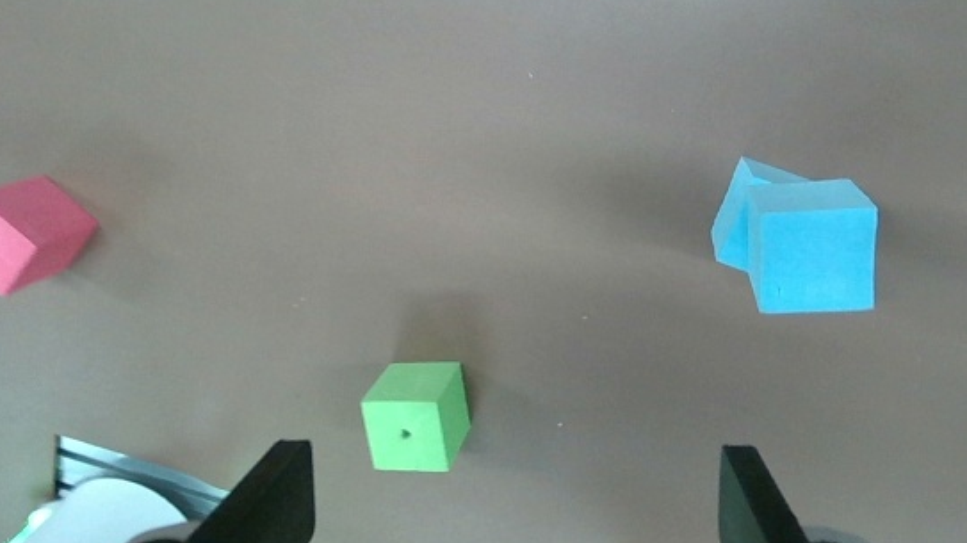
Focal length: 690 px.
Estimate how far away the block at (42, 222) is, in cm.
56.0
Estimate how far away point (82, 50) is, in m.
0.527
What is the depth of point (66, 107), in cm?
54.2
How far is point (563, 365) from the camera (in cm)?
54.7
